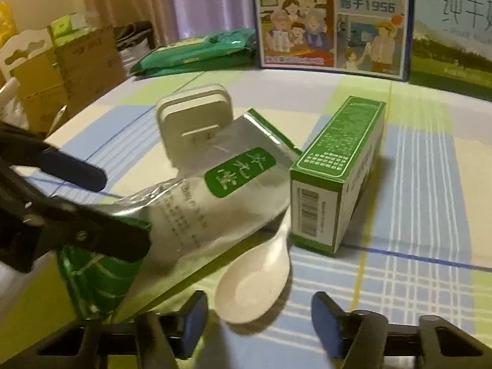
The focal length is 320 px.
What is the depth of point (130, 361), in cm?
14.6
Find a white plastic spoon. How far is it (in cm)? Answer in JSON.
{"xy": [255, 285], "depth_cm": 17.8}
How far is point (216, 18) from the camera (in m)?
1.24
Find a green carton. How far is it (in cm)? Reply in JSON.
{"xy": [336, 166], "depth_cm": 16.0}
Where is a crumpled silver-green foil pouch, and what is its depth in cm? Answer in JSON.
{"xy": [217, 200], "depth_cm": 18.3}
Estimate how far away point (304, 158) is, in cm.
16.9
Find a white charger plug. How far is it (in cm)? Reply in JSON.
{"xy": [196, 119], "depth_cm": 23.7}
